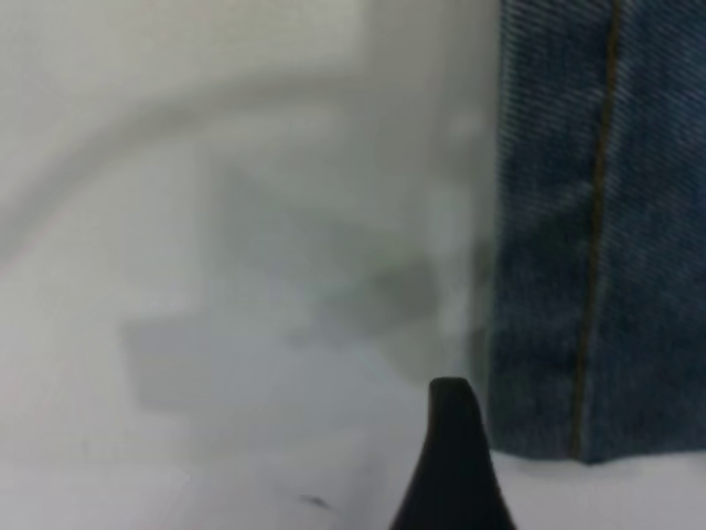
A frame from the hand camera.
Question: Is point (209, 256) in front of point (429, 449), as seen from the camera? Write 1 for yes and 0 for no.
Answer: 0

Question: How far off is point (227, 237) from whoever took this picture (cm)? No need to be exact.
Answer: 13 cm

Question: Which of point (375, 176) and point (666, 512) is at the front, depth-wise?
Answer: Point (375, 176)

Question: What depth would a depth sensor at the camera report for point (499, 176) (cm)? No need to be exact.
Answer: 12 cm

Question: Give me the range from the camera to point (375, 95). In cm, please. No need to be exact.
Answer: 12 cm

